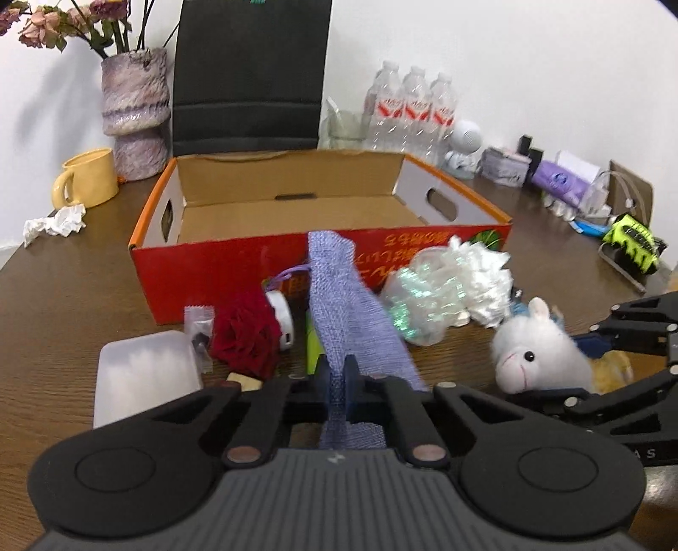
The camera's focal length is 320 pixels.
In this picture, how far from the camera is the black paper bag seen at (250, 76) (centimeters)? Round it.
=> 42 centimeters.
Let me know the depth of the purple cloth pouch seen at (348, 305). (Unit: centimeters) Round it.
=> 16 centimeters.
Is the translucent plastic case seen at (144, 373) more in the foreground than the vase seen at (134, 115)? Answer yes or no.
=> Yes.
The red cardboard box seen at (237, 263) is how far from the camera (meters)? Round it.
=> 0.20 meters.
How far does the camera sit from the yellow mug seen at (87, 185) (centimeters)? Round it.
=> 36 centimeters.
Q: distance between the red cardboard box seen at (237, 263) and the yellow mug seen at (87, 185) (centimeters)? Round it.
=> 38 centimeters.
